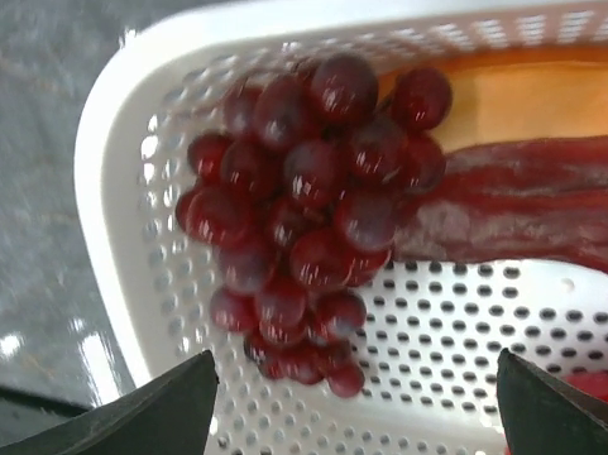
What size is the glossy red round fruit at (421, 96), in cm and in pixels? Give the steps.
Physical size ≈ 2.0 cm
Edges: (421, 67), (421, 130)
Size in the image = 130 − 67 = 63 px
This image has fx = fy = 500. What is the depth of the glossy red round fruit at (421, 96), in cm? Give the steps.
Depth = focal length × physical size / size in the image = 500 × 2.0 / 63 = 15.9 cm
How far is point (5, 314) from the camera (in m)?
0.367
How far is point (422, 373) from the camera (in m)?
0.275
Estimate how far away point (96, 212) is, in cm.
17.6
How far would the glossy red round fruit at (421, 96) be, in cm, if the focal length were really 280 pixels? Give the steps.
Depth = focal length × physical size / size in the image = 280 × 2.0 / 63 = 8.9 cm
